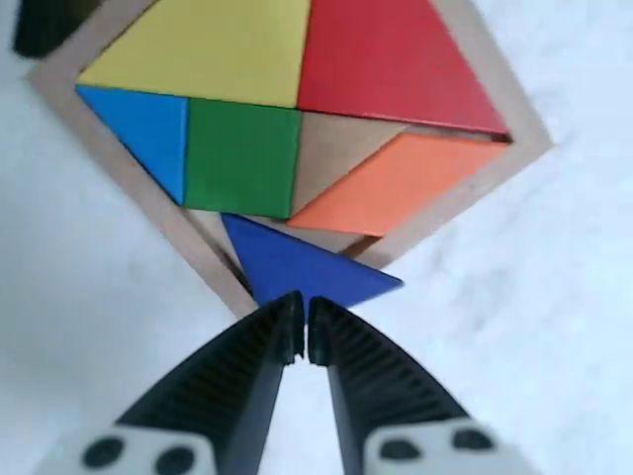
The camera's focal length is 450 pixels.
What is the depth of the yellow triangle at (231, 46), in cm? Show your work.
Actual size ~ 5.8 cm
Edges: (122, 36), (302, 54)
Size in the image = sqrt((302 - 122)**2 + (54 - 36)**2) = 181 px
Distance = focal length * actual size / size in the image = 450 * 5.8 / 181 = 14.4 cm
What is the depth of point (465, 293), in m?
0.179
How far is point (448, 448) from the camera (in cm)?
7.3
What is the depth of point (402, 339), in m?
0.184
